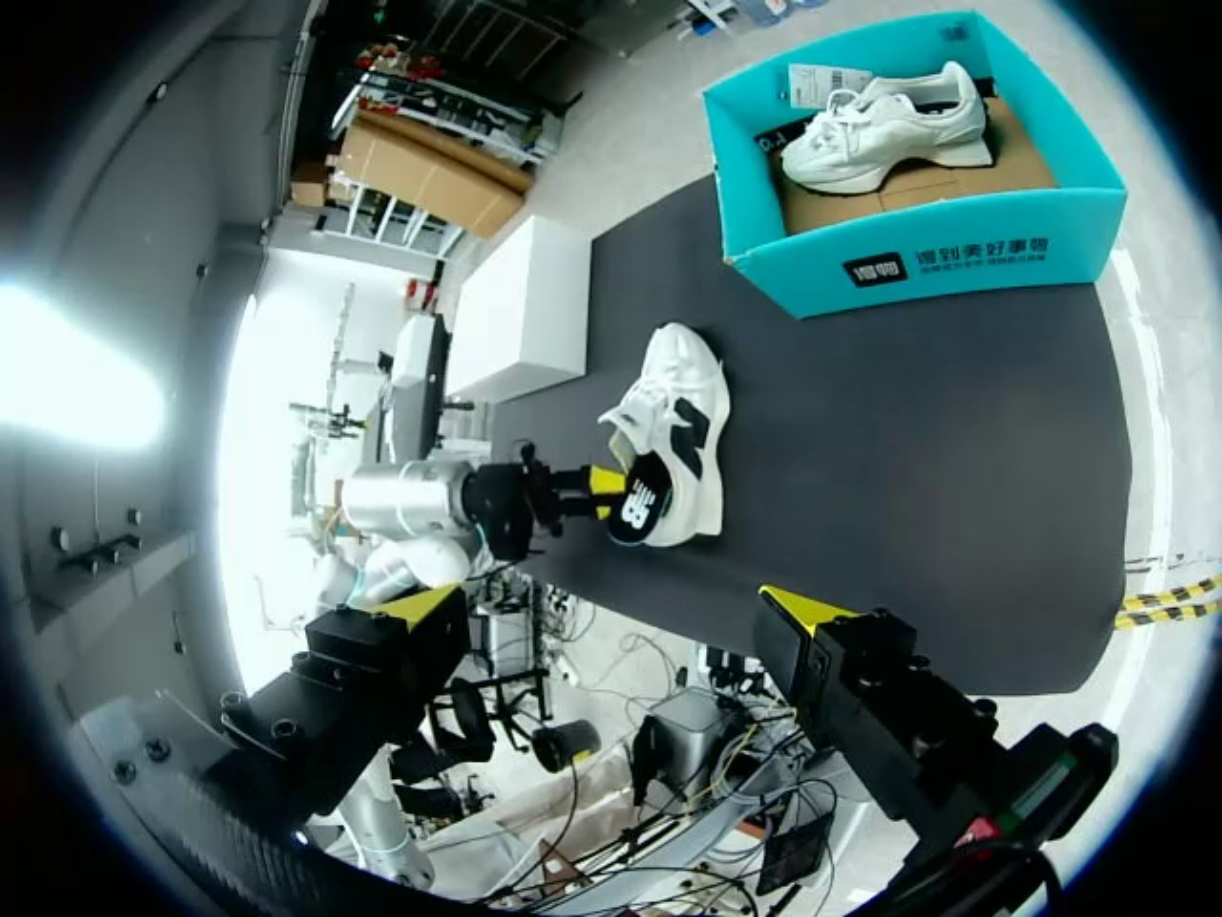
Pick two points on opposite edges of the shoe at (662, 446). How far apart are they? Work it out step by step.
Physical span ≈ 28.1 cm
Opposite edges: (655, 545), (672, 322)
Span in the image = √((672 - 655)² + (545 - 322)²) = 224 px
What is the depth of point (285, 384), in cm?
331.4
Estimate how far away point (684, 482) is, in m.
0.46
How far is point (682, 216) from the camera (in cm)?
57.7
